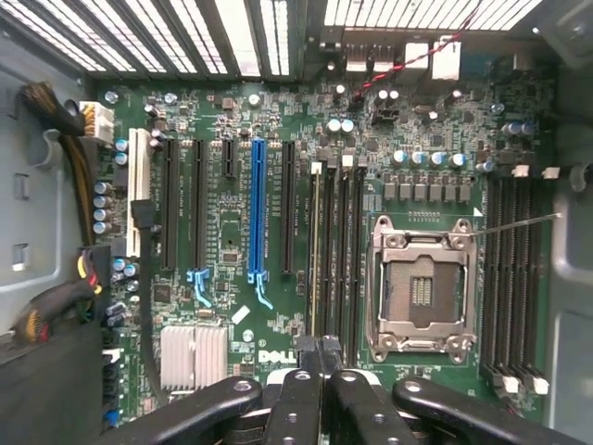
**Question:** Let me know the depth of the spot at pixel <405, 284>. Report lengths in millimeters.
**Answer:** 253 millimeters.

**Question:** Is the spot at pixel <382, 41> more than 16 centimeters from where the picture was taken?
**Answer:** Yes.

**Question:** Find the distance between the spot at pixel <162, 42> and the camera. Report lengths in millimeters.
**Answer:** 200 millimeters.

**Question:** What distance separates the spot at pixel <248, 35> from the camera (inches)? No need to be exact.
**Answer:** 8 inches.

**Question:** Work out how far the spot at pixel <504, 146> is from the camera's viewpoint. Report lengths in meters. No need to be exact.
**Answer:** 0.25 meters.

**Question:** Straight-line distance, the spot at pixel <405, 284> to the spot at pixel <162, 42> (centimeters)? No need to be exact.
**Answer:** 21 centimeters.

